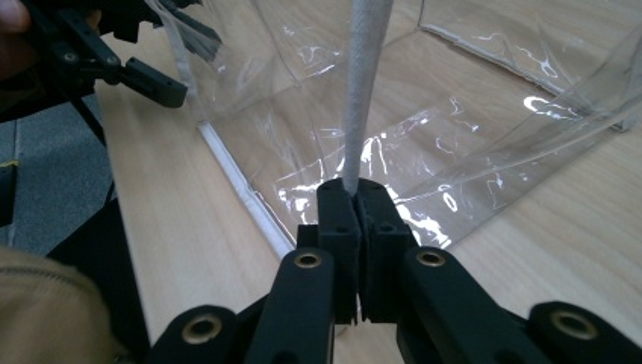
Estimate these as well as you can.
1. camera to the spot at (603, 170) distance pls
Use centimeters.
21cm.
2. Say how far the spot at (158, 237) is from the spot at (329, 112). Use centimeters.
16cm.
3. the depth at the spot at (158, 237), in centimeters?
22cm.
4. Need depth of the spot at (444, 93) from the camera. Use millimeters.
272mm.
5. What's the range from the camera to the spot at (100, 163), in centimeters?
119cm.
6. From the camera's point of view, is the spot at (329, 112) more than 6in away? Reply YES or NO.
YES.
